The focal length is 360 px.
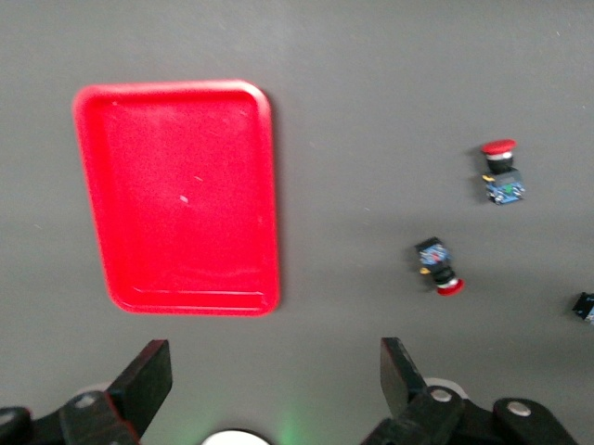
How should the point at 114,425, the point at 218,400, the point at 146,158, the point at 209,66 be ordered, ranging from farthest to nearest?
the point at 218,400 > the point at 146,158 > the point at 209,66 > the point at 114,425

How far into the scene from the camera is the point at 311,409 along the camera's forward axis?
0.61 meters

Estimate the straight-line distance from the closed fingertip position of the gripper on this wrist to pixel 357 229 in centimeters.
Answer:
37.0

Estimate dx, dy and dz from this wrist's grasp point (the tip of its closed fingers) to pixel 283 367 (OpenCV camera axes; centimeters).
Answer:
(-1.7, 17.2, 43.2)

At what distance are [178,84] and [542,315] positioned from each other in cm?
61.2

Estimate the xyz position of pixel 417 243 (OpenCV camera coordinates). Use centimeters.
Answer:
(16.8, 2.4, 51.6)

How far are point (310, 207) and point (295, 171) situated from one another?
0.06 metres

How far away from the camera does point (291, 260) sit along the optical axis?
54.0 centimetres

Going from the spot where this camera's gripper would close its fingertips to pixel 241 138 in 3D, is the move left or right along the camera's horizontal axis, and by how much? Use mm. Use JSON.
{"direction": "left", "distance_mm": 70}

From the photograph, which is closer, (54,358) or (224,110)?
(224,110)

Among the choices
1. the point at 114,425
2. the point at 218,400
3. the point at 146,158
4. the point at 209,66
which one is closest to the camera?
the point at 114,425

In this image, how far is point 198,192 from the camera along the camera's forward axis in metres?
0.52

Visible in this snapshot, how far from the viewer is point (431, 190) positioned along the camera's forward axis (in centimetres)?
49.3

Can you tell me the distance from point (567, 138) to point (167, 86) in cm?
52.4

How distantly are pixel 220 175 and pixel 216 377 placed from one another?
349 millimetres

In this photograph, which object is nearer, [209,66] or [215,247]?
[209,66]

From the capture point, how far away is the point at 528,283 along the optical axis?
51.7cm

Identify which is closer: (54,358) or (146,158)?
(146,158)

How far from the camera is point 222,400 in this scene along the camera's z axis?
2.058 feet

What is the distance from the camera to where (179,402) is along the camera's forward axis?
637 millimetres

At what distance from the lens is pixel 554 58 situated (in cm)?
43.5

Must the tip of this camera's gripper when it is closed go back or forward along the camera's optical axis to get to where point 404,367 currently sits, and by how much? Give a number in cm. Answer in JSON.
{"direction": "back", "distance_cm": 4.1}

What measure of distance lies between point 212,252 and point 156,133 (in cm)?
18.8

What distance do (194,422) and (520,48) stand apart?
765 mm

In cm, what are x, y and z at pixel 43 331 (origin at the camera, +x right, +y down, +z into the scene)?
(-44.7, 18.3, 62.1)

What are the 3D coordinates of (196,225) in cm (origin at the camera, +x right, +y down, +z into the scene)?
(-15.5, -0.1, 53.7)

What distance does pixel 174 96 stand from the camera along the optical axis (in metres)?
0.48
